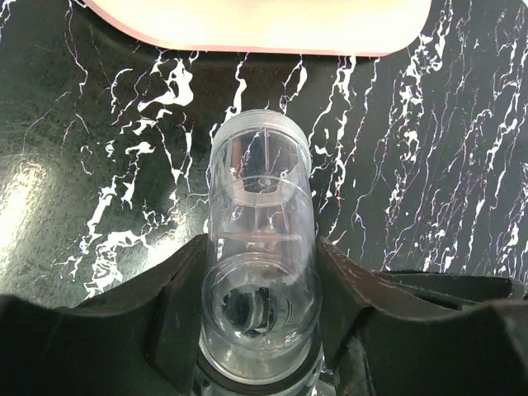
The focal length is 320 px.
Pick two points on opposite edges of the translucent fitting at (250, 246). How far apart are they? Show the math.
Actual size ≈ 4.1 cm
Edges: (209, 245), (313, 249)
Size in pixels = sqrt((313 - 209)^2 + (249 - 245)^2) = 104 px
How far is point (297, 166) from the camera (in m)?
0.15
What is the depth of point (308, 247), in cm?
12.6
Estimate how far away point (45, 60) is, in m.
0.23
